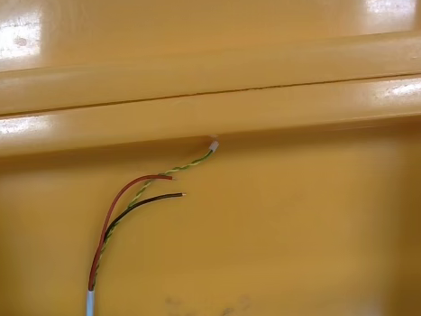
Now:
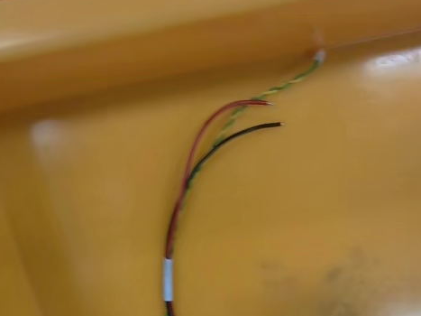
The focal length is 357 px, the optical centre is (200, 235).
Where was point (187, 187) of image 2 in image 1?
[106, 237]
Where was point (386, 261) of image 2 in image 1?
[267, 306]
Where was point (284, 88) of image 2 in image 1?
[184, 168]
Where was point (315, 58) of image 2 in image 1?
[210, 147]
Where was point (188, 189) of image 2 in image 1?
[108, 237]
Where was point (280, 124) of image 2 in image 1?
[182, 194]
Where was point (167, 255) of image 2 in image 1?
[89, 288]
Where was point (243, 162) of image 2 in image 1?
[152, 221]
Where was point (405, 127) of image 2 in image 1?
[281, 205]
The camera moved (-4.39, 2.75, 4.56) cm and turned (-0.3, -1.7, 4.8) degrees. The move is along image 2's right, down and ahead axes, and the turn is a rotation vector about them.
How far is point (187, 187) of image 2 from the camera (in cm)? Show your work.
Match in image 1: (106, 237)
Lens distortion: small
With the camera's turn undone = (106, 237) rotated by (0.3, 1.7, -4.8) degrees = (118, 242)
Disparity in x = 118 - 187 = -69 px
Pixels from centre = 118 - 200 = -82 px
Depth = (focal length · move right - pixels from centre · move ahead) / disparity = (357 · (-4.39) - (-82) · 4.56) / (-69) = (-1567.23 - (-373.92)) / (-69) = -1193.31 / (-69) = 17.3 cm
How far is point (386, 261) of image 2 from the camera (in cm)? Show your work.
Match in image 1: (267, 306)
Lens distortion: small
With the camera's turn undone = (267, 306) rotated by (0.3, 1.7, -4.8) degrees = (284, 298)
Disparity in x = 284 - 386 = -102 px
Pixels from centre = 284 - 200 = 84 px
Depth = (focal length · move right - pixels from centre · move ahead) / disparity = (357 · (-4.39) - 84 · 4.56) / (-102) = (-1567.23 - 383.04) / (-102) = -1950.27 / (-102) = 19.1 cm
